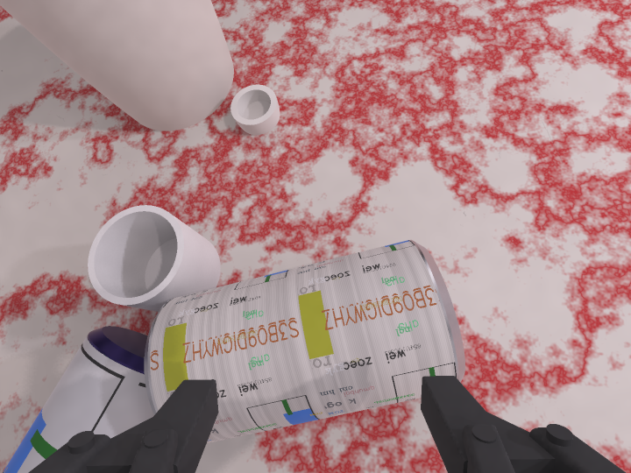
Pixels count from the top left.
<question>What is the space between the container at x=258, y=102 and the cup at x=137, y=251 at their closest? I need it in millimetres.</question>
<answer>75</answer>
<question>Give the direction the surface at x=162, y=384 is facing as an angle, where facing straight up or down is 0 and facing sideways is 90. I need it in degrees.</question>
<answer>12</answer>
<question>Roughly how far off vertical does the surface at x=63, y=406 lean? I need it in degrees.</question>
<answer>79</answer>
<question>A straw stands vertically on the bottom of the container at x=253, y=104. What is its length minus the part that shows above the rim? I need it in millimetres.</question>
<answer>10</answer>
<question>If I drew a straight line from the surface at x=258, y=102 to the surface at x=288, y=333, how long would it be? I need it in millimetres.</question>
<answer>173</answer>
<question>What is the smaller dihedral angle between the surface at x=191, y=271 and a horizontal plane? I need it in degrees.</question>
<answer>90</answer>
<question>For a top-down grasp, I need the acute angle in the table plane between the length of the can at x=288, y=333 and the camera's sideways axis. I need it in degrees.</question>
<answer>12</answer>
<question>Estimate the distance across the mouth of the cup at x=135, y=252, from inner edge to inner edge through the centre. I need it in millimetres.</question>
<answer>44</answer>
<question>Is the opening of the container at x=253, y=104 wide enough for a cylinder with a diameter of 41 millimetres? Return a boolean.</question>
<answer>False</answer>
